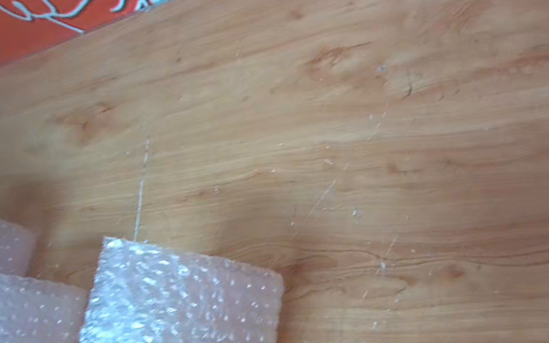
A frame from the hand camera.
nearest to cam (point <119, 206>|point <315, 156>) - Point <315, 156>
point <199, 295> depth - 8.3 in
3D distance between point <236, 190> and point <32, 187> - 12.3 in
